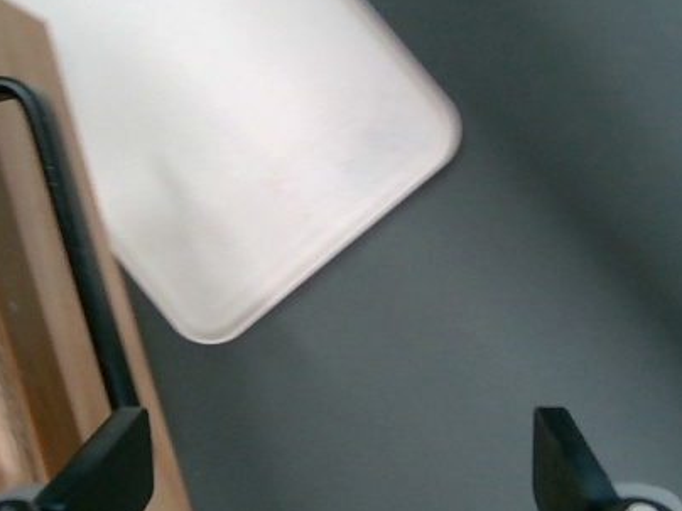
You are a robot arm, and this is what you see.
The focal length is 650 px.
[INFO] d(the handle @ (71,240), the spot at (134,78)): 316 millimeters
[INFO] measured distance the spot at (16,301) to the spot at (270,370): 316 millimeters
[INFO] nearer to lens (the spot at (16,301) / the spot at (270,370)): the spot at (16,301)
